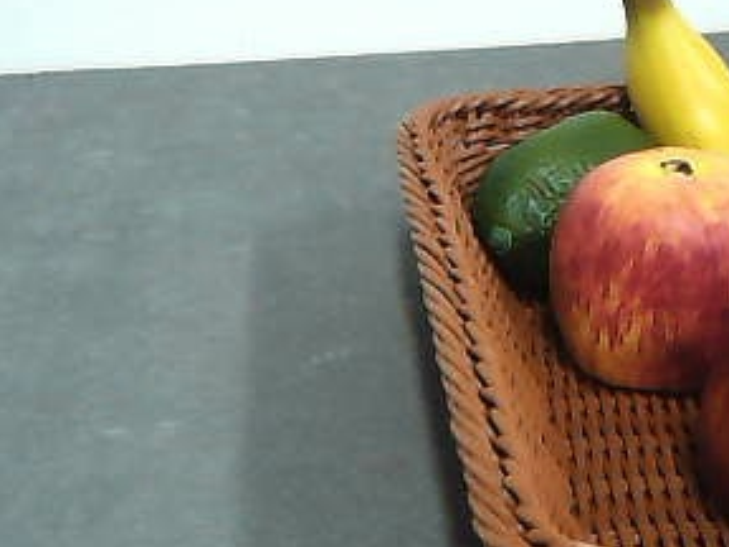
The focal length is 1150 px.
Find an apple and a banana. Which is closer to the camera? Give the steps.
Apple: at (669, 234), depth ≈ 32.1 cm
Banana: at (692, 102), depth ≈ 40.0 cm
Comparison: 32.1 < 40.0
Answer: apple
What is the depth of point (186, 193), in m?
0.54
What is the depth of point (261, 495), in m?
0.34
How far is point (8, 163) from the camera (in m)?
0.58
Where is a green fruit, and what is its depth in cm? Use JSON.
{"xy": [527, 183], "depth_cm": 39.0}
